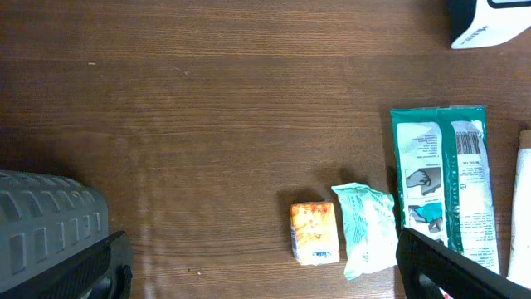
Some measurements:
Rotating the image by a half turn, which half holds the pale green packet at pixel 369,224, right or left?
=> left
With x growing to the right, is centre_x minus the pale green packet at pixel 369,224's x less than zero?
=> yes
